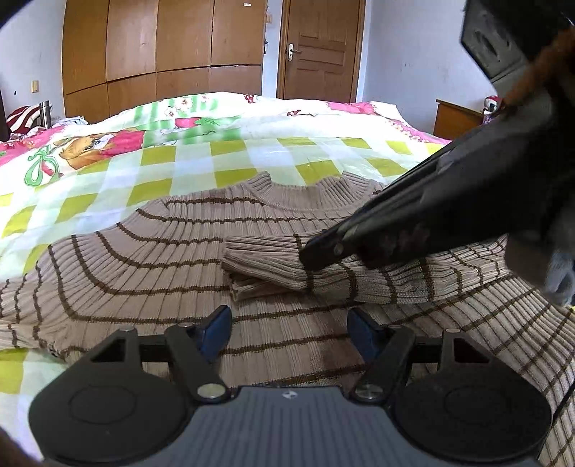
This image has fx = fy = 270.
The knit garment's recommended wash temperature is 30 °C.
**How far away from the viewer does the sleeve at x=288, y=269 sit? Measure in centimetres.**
Maybe 17.2 centimeters.

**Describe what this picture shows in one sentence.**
A black gripper reaches over a striped brownish-grey knit garment spread on a checkered, cartoon-printed cover, with wooden cabinets and a door in the background.

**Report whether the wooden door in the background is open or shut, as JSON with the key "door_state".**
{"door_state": "shut"}

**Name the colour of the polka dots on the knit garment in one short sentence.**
The knit garment has dark stripes, not polka dots.

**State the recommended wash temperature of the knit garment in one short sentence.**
The recommended wash temperature is 30 °C.

